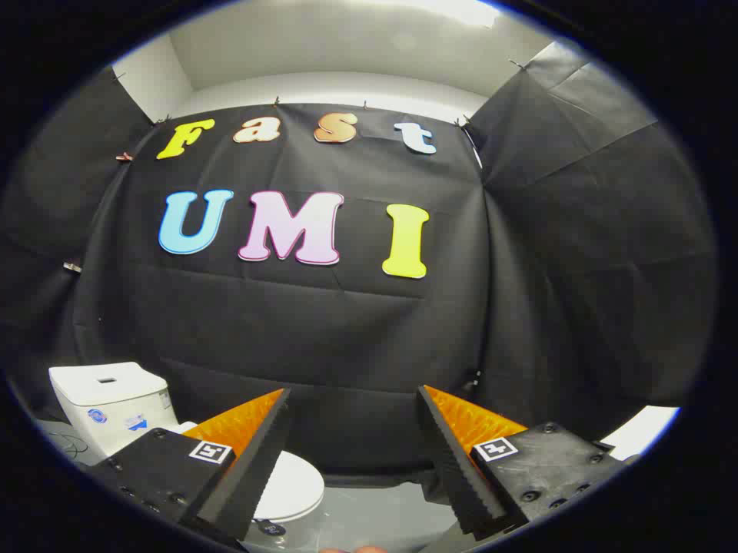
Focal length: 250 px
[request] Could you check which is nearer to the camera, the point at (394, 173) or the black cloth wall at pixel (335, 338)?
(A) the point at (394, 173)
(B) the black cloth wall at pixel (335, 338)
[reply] B
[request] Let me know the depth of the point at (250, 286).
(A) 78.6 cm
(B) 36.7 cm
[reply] A
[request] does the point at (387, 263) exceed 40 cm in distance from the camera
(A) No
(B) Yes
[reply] B
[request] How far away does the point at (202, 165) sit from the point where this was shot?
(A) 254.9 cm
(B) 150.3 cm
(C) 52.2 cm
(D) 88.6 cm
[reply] D
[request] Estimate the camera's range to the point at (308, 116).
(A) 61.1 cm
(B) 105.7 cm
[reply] B
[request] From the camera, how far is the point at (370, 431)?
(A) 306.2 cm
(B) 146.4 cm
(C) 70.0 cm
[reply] C
